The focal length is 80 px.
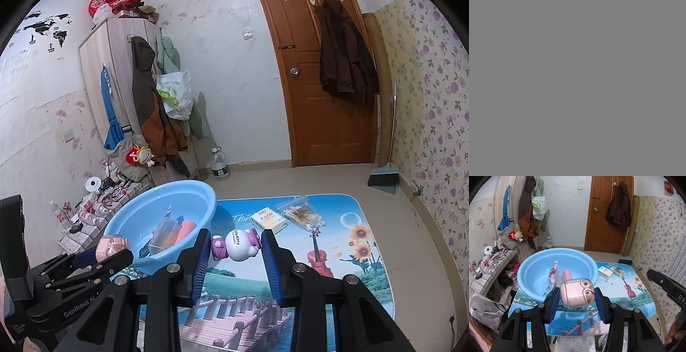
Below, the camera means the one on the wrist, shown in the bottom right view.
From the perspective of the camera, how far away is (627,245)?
1488mm

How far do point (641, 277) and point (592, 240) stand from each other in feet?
3.93

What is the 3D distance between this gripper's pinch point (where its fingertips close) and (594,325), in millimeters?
153

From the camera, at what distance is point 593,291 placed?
10.5cm

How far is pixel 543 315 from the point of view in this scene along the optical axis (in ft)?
0.22

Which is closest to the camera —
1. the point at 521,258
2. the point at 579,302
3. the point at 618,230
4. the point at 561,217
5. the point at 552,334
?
the point at 579,302

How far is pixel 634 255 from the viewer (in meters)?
1.38

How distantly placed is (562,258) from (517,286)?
87.3cm

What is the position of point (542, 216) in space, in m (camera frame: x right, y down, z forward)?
(-0.487, -0.722, 0.941)

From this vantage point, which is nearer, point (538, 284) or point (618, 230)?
point (538, 284)

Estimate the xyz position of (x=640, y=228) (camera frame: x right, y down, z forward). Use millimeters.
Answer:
(1201, -740, 1108)

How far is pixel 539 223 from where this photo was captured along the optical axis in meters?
1.03

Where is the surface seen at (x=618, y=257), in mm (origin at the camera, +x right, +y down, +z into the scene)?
(908, -218, 1660)

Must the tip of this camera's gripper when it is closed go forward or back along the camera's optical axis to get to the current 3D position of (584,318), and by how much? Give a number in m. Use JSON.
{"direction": "forward", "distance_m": 0.083}

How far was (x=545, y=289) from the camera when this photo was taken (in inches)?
11.08

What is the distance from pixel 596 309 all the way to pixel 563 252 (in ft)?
0.86

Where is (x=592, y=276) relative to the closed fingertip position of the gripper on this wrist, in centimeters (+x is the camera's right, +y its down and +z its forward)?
(4.3, -1.0, 10.2)

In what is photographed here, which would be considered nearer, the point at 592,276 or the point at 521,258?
the point at 592,276

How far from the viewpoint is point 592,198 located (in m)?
1.09

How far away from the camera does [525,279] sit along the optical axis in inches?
8.83

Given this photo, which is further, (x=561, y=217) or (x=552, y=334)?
(x=561, y=217)

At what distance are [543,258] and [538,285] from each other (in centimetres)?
11.3

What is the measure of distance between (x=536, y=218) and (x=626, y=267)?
1.16m

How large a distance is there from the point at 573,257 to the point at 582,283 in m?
0.25

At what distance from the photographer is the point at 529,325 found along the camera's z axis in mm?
170

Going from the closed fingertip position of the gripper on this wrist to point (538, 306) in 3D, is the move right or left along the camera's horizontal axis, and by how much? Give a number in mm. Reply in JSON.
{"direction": "left", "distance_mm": 39}

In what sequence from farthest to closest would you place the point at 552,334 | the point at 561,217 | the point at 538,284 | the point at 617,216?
the point at 561,217, the point at 617,216, the point at 538,284, the point at 552,334
